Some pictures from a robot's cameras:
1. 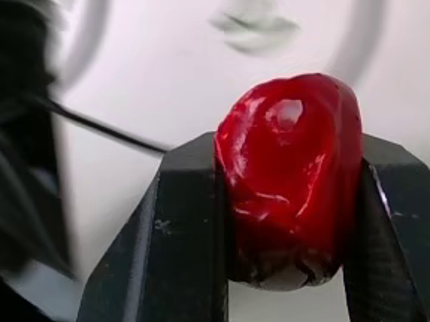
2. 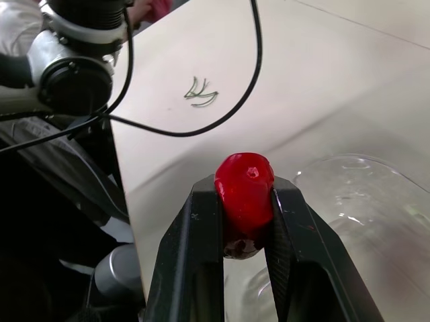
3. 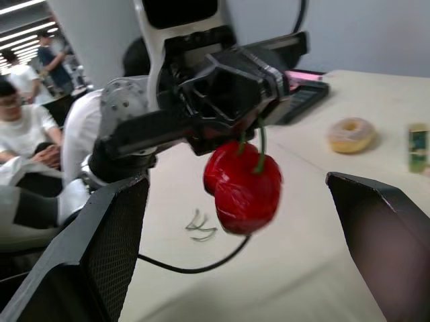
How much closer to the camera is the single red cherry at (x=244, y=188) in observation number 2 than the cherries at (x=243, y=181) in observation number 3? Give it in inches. 0.8 inches
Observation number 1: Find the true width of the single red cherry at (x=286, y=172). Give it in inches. 0.7 inches
